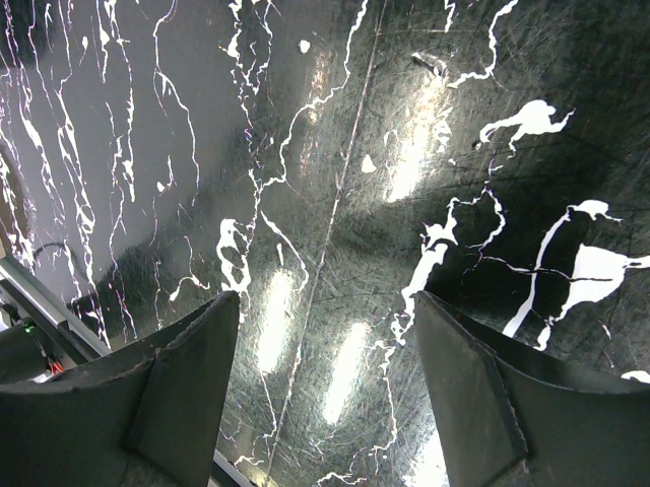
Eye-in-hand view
**Question:** How far from the surface at 271,112 is the surface at 364,210? I need it in centimeters. A rough figure will do. Reply in plain English.
**Answer:** approx 6 centimeters

**Question:** The surface at 364,210 is further than the surface at 483,32 by how much? I need it in centimeters. A rough figure will do. Reply in plain English.
**Answer:** 4 centimeters, approximately.

**Question:** Distance from the surface at 557,108 to the surface at 497,50? I need it in centimeters. A rough figure will do. Reply in plain English.
**Answer:** Just about 2 centimeters.

**Question:** What is the direct line distance between the surface at 205,404 and the surface at 562,352? I need it in centimeters. A rough figure will do. Reply in plain English.
**Answer:** Roughly 11 centimeters in a straight line.

**Question:** Say the depth of the surface at 271,112. I need it in centimeters. A rough figure will do. Reply in plain English.
**Answer:** Roughly 16 centimeters from the viewpoint.

**Question:** what depth is the surface at 557,108 at
I need it in centimeters. A rough figure will do. Reply in plain English.
**Answer:** It's about 11 centimeters away.

